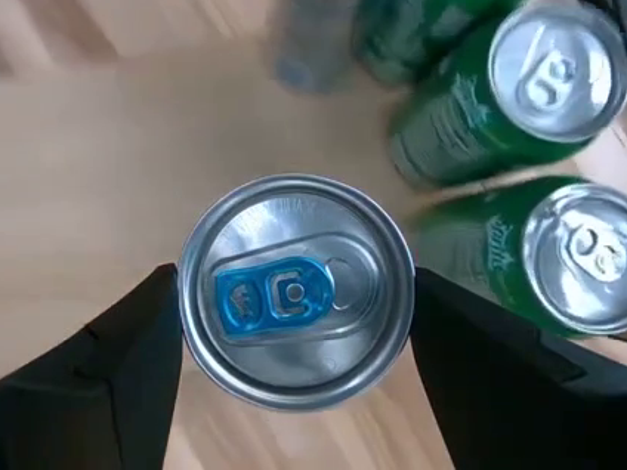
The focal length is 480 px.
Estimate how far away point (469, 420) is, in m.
0.078
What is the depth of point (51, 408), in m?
0.045
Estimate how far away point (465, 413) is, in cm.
8.0
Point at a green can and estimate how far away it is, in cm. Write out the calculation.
Location: (524, 93)
Endpoints: (489, 23), (523, 165)
Apparent size = √((523 - 489)² + (165 - 23)²) = 146 px
Real size ≈ 5.6 cm
Depth = focal length · real size / apparent size = 480 · 5.6 / 146 = 18.4 cm
